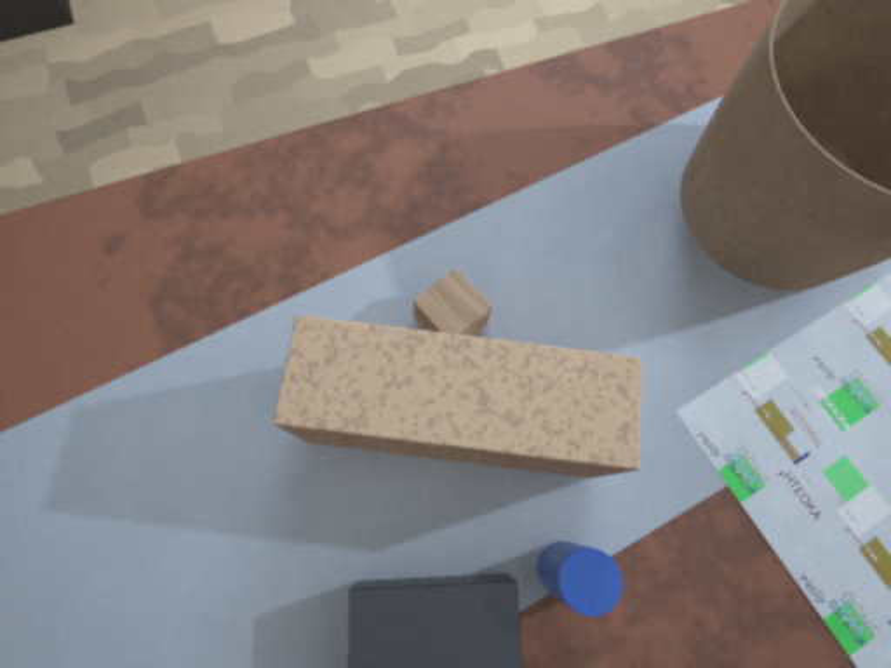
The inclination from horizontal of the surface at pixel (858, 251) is 86°.
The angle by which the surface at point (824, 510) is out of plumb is 90°.
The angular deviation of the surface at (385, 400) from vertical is 90°.
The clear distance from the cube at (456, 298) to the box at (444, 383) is 0.4 in.
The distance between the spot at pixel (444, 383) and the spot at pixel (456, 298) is 3.4 in.
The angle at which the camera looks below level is 73°.
